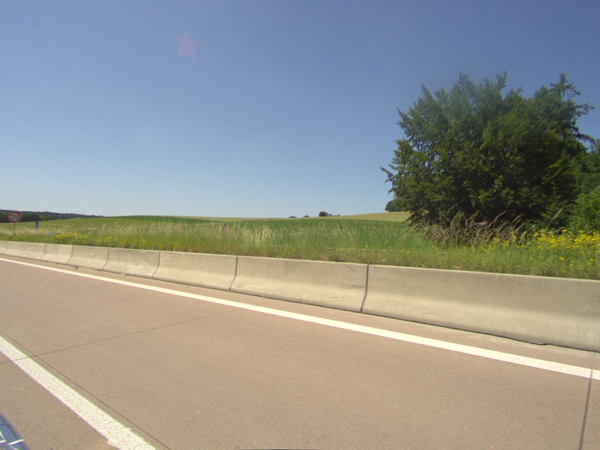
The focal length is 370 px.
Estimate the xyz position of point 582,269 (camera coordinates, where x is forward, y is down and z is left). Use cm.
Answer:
(516, 57, -375)

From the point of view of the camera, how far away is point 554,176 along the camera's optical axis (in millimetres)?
34107

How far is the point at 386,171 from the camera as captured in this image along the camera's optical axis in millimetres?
40220

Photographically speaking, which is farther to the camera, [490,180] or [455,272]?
[490,180]

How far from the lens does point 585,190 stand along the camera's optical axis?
36023 mm

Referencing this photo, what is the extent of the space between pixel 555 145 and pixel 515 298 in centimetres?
3680

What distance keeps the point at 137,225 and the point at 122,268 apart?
1961 mm

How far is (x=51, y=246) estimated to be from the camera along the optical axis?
17.1 m

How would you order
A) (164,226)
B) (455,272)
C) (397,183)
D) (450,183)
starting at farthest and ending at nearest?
1. (397,183)
2. (450,183)
3. (164,226)
4. (455,272)

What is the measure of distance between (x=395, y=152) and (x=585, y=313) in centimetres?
3887

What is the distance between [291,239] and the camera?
10390mm

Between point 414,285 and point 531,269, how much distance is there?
1.63 meters

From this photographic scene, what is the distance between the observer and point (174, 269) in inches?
411

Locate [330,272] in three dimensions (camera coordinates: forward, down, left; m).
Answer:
(7.16, 0.88, -0.58)

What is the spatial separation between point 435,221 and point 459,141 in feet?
26.2

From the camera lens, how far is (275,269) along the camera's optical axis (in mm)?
8032

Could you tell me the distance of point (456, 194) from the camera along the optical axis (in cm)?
3500

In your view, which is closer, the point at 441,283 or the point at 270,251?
the point at 441,283

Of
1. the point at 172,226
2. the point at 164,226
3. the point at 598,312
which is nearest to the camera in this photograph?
the point at 598,312

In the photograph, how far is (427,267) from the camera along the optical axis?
6.42m

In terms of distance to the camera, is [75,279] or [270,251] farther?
[75,279]

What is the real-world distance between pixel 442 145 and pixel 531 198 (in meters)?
9.08

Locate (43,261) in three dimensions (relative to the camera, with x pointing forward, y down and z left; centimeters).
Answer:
(1703, 169, 1204)
